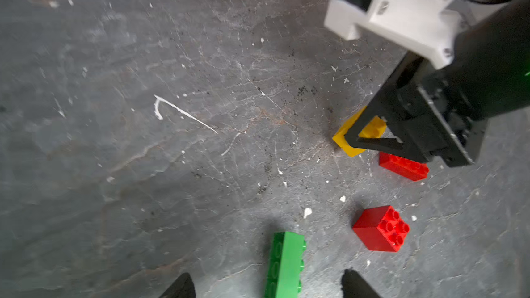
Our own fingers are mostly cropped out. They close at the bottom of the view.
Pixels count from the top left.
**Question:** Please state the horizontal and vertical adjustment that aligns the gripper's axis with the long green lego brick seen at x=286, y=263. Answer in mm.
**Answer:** 15 millimeters to the right, then 56 millimeters down

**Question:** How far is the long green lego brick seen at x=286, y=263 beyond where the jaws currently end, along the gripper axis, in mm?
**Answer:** 59 millimeters

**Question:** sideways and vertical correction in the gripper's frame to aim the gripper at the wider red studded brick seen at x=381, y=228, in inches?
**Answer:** 4.4 inches to the right, then 2.1 inches down

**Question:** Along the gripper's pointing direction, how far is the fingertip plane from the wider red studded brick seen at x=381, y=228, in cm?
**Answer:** 9.7 centimeters

